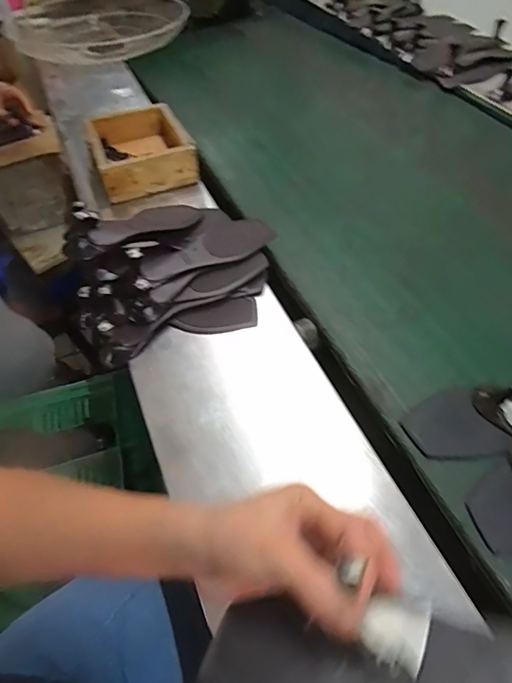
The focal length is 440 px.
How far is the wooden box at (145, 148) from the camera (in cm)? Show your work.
Edges: (96, 167), (193, 141)
True size ≈ 17.4 cm
Size in the image = √((193 - 96)² + (167 - 141)²) = 100 px
Depth = focal length · true size / size in the image = 440 · 17.4 / 100 = 76.6 cm
